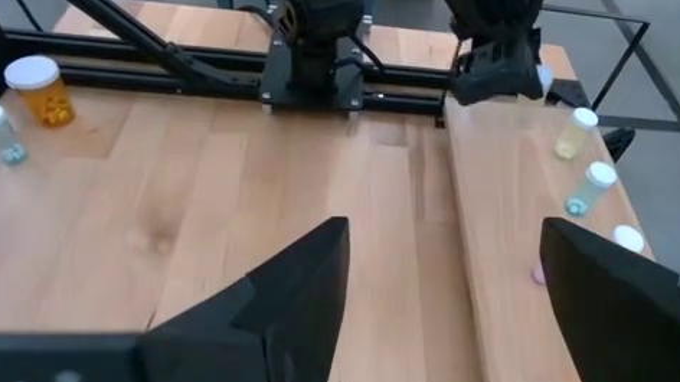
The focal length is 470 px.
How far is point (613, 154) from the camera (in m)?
0.617
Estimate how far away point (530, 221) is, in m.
0.475
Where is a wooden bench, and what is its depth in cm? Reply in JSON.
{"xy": [199, 209], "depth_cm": 47.4}
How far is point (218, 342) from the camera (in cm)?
5.6
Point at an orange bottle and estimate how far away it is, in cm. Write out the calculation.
Location: (38, 90)
Opposite edges: (24, 100), (62, 81)
Size in the image = sqrt((62 - 24)**2 + (100 - 81)**2) = 42 px
Real size ~ 4.1 cm
Depth = focal length * real size / size in the image = 470 * 4.1 / 42 = 45.9 cm
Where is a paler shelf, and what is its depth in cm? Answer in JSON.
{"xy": [507, 225], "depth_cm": 46.7}
